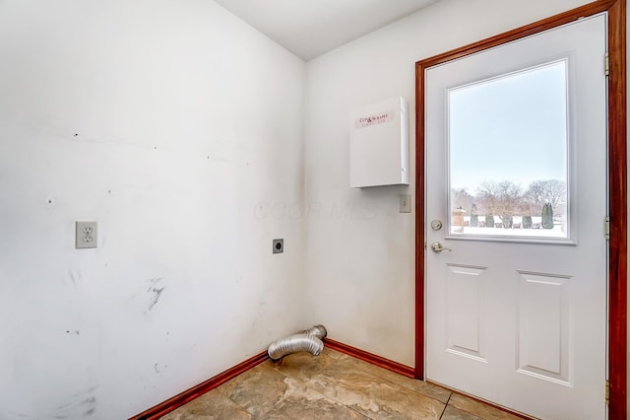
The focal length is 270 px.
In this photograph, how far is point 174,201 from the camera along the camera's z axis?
5.27ft

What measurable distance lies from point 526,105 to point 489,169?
1.20ft

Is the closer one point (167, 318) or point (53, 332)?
point (53, 332)

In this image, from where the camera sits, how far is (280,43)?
223 centimetres

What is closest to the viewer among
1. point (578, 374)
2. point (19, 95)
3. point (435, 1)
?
point (19, 95)

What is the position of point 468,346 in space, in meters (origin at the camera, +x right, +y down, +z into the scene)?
(0.92, 0.82, 1.65)

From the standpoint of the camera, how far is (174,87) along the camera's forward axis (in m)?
1.61

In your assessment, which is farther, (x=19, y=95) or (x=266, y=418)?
(x=266, y=418)

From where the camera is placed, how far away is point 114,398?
4.50 ft

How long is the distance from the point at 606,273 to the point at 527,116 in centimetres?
86

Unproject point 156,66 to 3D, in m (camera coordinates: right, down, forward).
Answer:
(-0.88, -0.79, 1.52)

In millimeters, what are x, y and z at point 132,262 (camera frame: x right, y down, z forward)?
(-956, 276, 1438)

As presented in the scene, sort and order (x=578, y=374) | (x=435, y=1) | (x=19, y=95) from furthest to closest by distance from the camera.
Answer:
(x=435, y=1) > (x=578, y=374) > (x=19, y=95)

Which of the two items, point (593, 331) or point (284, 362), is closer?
point (593, 331)

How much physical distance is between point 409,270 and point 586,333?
88cm

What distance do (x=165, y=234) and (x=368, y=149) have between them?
140 centimetres

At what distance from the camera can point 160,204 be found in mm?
1547

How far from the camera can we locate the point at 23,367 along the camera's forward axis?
114 centimetres

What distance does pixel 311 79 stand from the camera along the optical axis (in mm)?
2465

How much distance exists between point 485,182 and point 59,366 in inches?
92.1

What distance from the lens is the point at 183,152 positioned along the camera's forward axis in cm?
164

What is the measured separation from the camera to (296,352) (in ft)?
6.77

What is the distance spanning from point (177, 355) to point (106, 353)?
367mm
